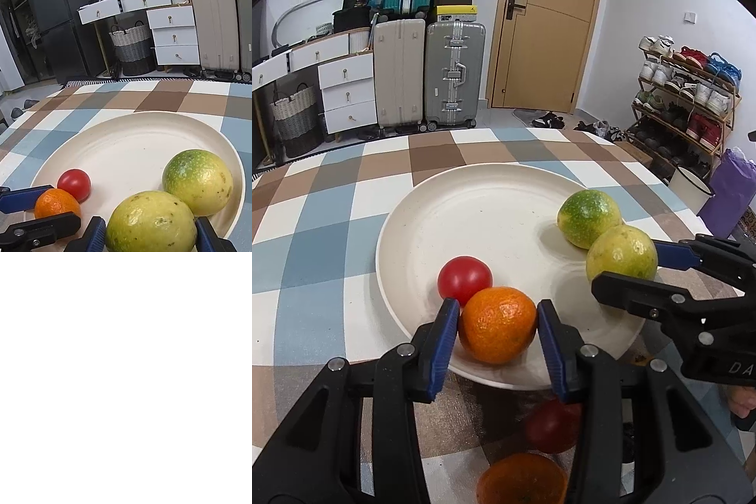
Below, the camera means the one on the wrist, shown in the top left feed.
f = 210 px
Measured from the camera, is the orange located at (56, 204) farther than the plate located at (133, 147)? no
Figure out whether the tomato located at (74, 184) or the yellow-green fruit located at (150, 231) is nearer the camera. the yellow-green fruit
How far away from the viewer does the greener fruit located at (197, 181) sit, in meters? roughly 0.129 m
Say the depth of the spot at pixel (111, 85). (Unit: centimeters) roughly 47.6 cm
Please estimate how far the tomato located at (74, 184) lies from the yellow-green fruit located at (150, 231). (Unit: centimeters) roughly 10.9 cm
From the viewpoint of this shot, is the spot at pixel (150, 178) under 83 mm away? no
